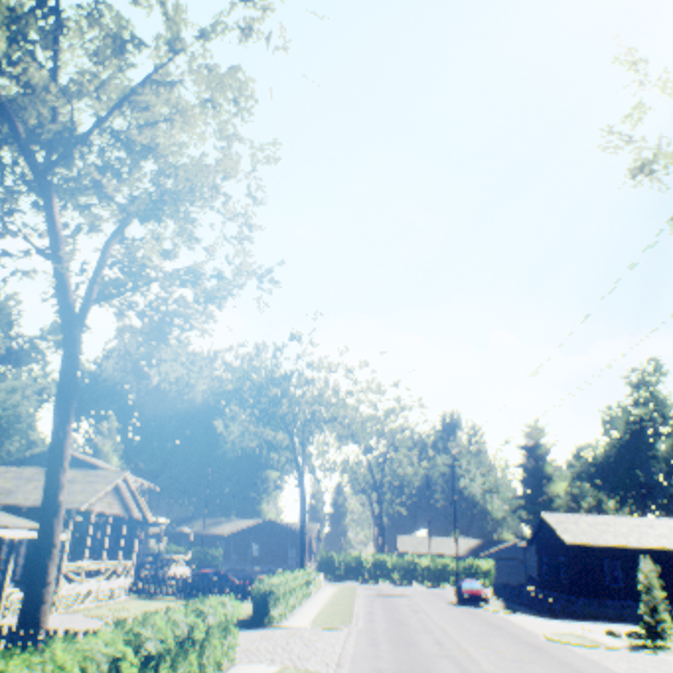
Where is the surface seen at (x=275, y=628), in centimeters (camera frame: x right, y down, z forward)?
(-283, 1240, 2910)

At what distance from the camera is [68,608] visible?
31.1 meters

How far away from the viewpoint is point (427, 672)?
20.8m

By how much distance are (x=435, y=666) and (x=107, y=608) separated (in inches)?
729

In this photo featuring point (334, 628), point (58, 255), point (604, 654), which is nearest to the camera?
point (58, 255)

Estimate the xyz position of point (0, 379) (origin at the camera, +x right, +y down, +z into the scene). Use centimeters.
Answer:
(-3325, 393, 6111)

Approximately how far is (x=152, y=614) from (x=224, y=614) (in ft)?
18.7

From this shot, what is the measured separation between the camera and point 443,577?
255 ft

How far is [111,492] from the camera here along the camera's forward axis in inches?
1404

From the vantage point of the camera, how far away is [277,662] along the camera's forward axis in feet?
67.2

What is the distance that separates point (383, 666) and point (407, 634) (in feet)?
30.0

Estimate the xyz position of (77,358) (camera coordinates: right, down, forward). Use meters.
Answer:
(-7.33, 0.51, 17.50)

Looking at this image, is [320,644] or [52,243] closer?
[52,243]

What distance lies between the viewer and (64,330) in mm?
17515

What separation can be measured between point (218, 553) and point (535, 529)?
4018 cm

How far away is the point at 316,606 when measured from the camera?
3992cm

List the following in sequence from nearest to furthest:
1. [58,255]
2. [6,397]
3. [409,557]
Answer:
[58,255]
[6,397]
[409,557]

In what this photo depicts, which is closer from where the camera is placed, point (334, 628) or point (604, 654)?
point (604, 654)

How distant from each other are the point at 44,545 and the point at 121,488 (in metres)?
22.0

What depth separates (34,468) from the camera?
36441 millimetres

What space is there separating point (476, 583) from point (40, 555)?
4190 centimetres

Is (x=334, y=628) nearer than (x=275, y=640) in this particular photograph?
No

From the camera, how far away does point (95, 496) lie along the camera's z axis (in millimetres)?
32091
